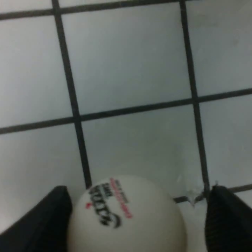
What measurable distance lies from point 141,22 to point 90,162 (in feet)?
0.188

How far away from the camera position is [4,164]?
118 millimetres

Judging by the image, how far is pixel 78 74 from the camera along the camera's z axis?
0.120 m

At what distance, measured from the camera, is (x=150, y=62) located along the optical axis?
0.403ft

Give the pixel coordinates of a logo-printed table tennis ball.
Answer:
(125,218)

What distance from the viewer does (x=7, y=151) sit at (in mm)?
118

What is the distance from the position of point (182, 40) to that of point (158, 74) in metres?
0.016

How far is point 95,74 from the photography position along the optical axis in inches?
4.74

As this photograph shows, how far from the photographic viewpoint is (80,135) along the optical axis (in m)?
0.121

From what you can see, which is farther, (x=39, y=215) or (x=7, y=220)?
(x=7, y=220)

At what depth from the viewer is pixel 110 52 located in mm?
121

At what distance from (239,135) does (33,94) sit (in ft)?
0.272

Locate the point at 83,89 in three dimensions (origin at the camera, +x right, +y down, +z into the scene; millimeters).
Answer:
(-16, -14, 120)

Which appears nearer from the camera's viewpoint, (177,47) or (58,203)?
(58,203)

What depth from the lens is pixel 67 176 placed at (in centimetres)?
12.1

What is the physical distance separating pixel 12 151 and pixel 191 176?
7.0 centimetres

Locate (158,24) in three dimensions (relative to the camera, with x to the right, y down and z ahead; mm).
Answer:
(13, -39, 122)
